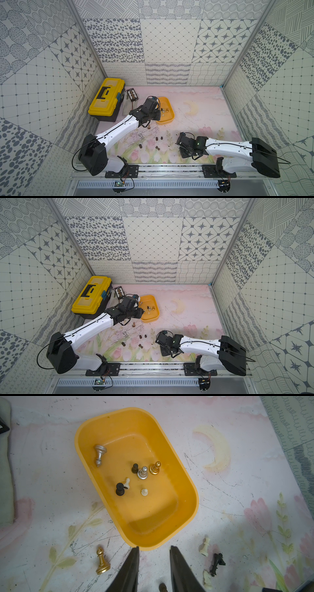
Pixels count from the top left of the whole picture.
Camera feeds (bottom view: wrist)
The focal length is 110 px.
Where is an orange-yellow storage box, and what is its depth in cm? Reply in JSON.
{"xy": [153, 511], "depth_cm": 25.7}
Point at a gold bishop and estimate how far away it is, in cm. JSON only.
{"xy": [102, 561], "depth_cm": 20.4}
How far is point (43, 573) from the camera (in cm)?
19.1
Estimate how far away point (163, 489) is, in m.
0.274
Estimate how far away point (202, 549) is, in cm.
26.3
